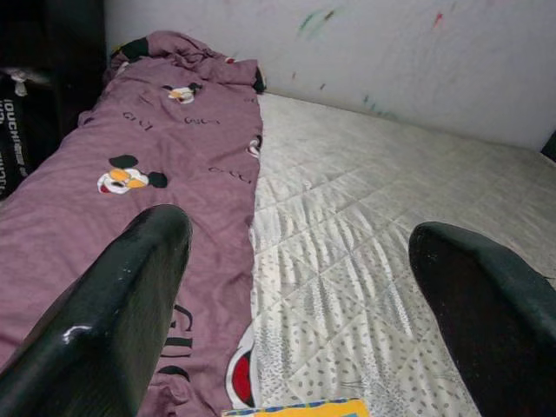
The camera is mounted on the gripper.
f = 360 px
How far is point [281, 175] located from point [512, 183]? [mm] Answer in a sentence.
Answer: Going straight from point [281, 175] to point [512, 183] covers 864 mm.
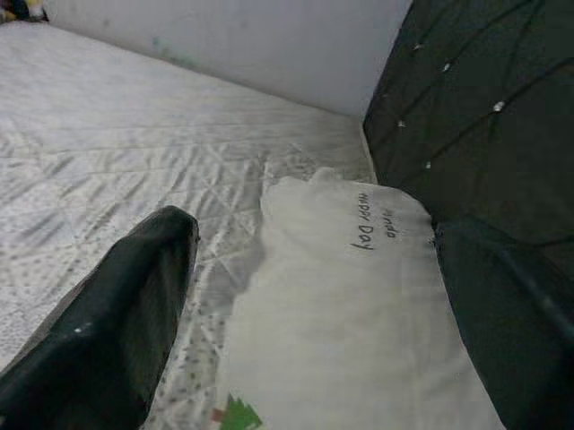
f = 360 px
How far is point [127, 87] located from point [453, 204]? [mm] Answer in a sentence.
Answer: Going straight from point [127, 87] to point [453, 204] covers 993 mm.
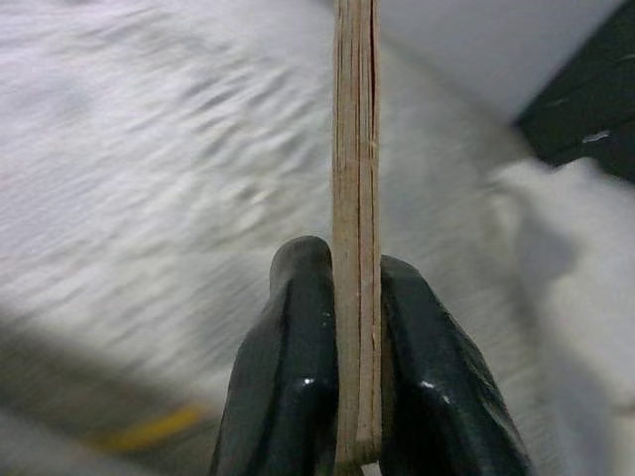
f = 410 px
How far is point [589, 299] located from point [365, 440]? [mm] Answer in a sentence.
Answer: Going straight from point [589, 299] to point [365, 440] covers 466 mm.
